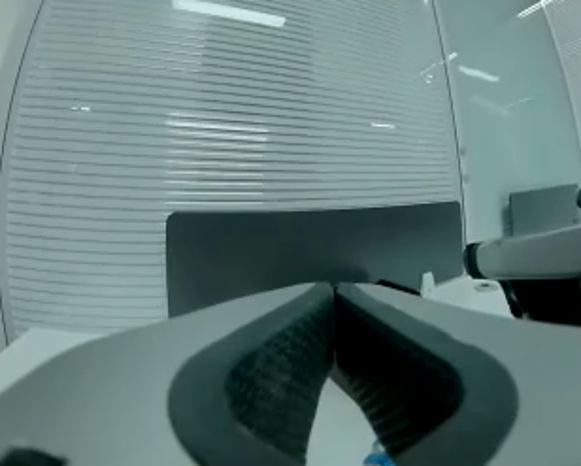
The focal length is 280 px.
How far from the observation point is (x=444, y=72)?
78.2 cm

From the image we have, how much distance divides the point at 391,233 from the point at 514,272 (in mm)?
577

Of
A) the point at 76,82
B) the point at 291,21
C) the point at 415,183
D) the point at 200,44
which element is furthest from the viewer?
the point at 415,183

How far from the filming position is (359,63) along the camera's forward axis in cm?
68.3

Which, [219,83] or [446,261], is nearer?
[219,83]

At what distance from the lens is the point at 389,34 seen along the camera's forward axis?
0.71m

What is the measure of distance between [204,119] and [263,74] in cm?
18.1

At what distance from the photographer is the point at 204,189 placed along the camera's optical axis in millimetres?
596

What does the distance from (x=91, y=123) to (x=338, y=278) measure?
62.7 centimetres

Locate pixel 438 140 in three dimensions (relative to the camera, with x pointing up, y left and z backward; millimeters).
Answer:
(272, -468, -788)

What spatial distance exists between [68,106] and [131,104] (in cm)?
13.5

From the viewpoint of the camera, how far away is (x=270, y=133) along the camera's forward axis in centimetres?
62.8

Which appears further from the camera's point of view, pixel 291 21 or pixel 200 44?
pixel 291 21

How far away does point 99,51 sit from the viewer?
0.49m

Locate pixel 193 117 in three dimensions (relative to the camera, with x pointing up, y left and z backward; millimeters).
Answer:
(236, 217, -573)

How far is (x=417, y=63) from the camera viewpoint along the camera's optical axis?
74.4 cm

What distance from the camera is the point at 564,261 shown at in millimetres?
125

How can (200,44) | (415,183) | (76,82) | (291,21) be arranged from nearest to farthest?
(76,82), (200,44), (291,21), (415,183)

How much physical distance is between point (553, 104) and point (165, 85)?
1.82 meters

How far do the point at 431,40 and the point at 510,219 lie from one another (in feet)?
2.46

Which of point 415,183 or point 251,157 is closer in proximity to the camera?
point 251,157

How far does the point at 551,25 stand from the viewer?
1052 millimetres

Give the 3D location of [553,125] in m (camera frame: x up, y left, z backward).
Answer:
(0.465, -1.383, -1.048)
